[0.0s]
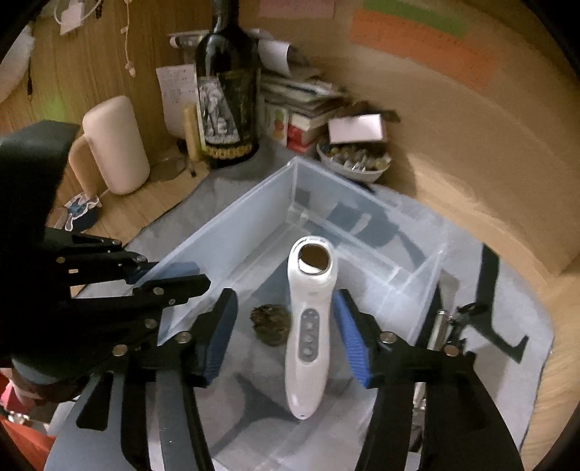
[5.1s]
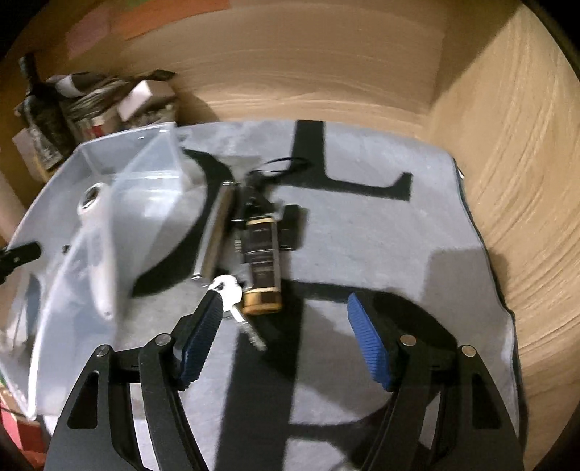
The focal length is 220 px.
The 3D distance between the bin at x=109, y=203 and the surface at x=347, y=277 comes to 22.9 cm.
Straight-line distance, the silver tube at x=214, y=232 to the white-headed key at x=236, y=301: 6.1 cm.
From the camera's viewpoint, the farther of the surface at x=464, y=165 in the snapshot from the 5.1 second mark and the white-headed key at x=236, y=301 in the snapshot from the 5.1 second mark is the surface at x=464, y=165 in the snapshot from the 5.1 second mark.
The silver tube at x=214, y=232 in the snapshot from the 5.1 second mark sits 17.3 cm from the camera.
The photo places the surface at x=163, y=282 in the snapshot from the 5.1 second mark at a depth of 15.7 cm.
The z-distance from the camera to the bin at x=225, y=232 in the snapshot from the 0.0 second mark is 17.3 cm.
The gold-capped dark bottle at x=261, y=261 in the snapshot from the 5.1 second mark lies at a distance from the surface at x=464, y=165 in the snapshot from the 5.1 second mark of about 26.5 cm.
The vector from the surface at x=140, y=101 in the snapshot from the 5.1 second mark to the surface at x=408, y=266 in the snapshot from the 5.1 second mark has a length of 40.3 cm.
